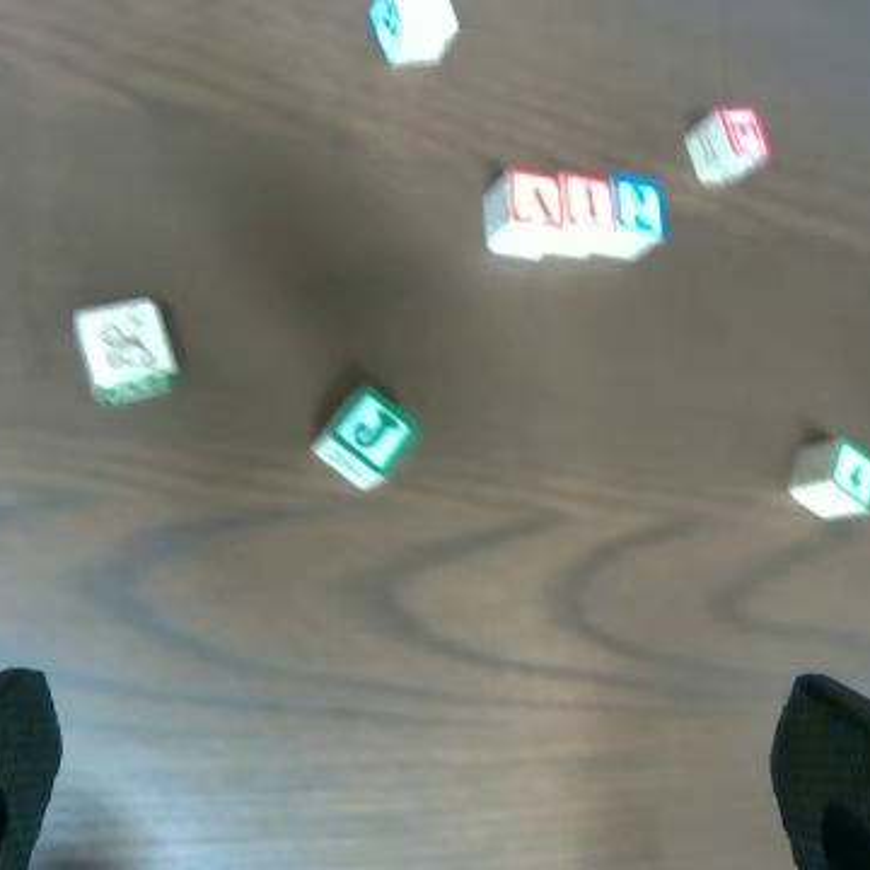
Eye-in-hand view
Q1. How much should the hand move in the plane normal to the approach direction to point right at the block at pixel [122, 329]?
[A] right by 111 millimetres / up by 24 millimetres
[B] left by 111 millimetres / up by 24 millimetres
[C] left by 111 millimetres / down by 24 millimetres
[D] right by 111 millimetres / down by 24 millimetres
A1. C

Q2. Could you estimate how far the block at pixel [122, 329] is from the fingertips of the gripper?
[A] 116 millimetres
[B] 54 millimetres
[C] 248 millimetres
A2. C

